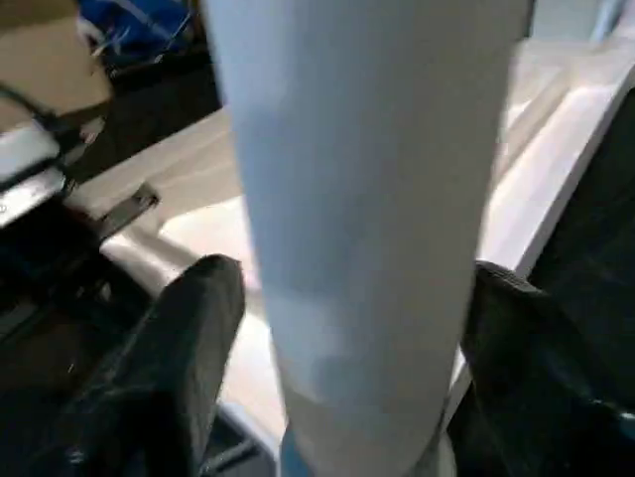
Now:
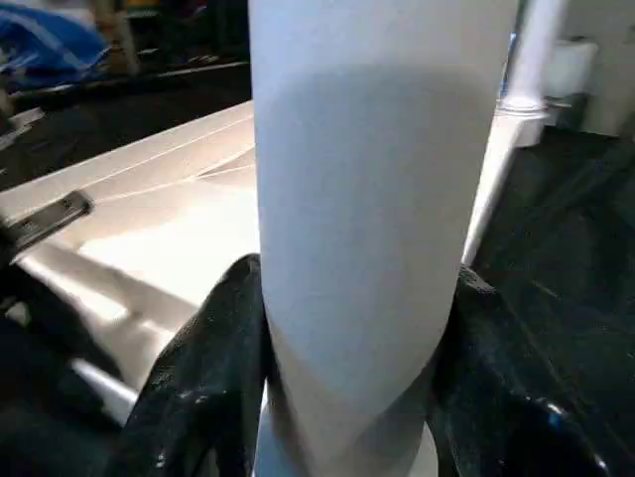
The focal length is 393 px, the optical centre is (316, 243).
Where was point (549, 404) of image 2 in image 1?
on the gripper
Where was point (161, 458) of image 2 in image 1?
on the gripper
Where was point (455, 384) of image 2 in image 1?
on the gripper
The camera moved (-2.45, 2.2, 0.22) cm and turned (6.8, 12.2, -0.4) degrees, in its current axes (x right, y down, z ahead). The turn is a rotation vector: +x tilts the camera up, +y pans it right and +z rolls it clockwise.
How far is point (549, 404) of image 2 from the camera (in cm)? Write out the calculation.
Same point in image 1: it moves with the camera, so can't triangulate
Estimated depth ~ 4.9 cm
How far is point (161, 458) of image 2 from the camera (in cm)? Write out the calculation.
Same point in image 1: it moves with the camera, so can't triangulate
Estimated depth ~ 4.4 cm
